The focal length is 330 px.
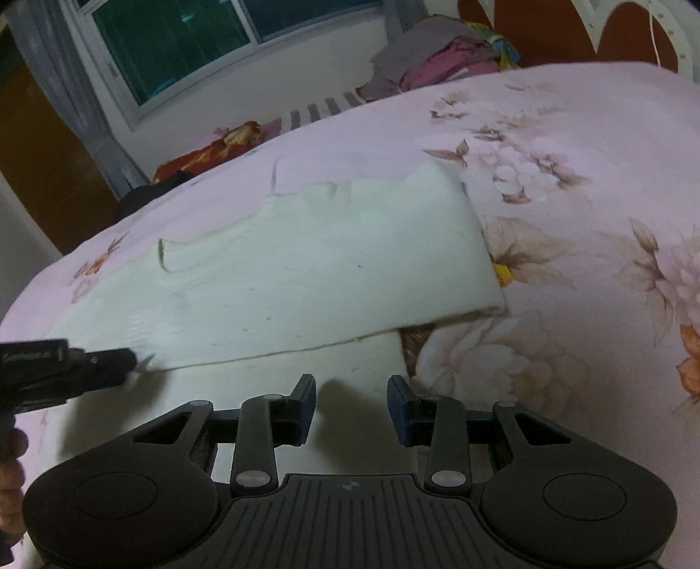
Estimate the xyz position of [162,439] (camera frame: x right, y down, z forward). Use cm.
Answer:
(-5.0, 4.0, 7.0)

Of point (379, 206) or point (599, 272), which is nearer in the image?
point (599, 272)

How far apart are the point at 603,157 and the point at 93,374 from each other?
18.84 inches

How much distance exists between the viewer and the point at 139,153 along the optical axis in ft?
5.457

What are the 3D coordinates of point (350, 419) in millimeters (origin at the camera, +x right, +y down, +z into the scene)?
(1, 65, 151)

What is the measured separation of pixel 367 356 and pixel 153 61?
2180mm

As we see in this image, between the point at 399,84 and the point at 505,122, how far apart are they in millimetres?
1074

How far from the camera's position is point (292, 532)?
4.0 centimetres

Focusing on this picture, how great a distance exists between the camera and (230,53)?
1477 millimetres

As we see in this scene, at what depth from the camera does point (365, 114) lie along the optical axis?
17.68 inches

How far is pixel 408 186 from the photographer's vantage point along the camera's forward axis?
27.5cm

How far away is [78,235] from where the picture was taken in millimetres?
1831

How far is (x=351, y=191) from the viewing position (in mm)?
295

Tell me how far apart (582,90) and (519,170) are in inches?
11.30

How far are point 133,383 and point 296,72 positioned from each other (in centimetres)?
189.4

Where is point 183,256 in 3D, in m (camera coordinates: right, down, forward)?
(-0.185, -0.032, 0.334)

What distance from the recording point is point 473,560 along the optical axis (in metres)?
0.033

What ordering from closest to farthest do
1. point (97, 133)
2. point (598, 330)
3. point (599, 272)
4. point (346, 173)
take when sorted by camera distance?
point (598, 330)
point (599, 272)
point (346, 173)
point (97, 133)

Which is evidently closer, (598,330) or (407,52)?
(598,330)

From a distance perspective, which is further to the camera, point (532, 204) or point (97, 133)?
point (97, 133)

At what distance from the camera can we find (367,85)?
5.092 feet

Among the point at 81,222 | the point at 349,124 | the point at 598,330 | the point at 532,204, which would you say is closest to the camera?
the point at 598,330

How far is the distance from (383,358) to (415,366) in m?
0.020
